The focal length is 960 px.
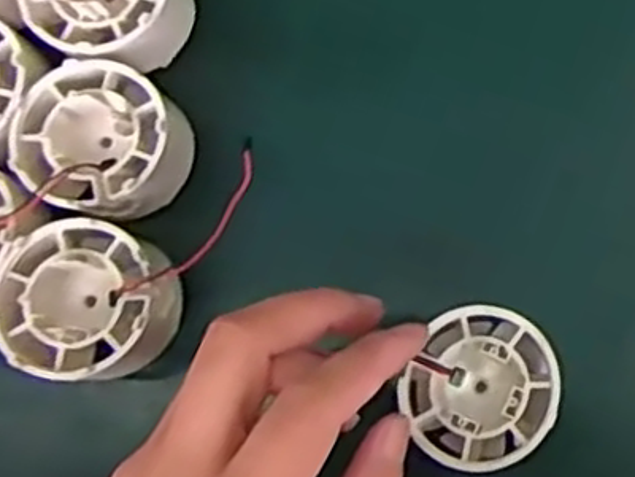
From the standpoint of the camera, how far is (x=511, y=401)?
0.314m

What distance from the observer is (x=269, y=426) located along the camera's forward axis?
0.836ft

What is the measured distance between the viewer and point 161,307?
356 millimetres

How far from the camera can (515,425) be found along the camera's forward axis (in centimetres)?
31.5

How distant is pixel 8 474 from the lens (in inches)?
16.87

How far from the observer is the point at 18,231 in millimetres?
359

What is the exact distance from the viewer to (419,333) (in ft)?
0.912

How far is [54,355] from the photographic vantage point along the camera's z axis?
13.93 inches

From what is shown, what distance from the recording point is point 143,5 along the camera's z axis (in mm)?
368
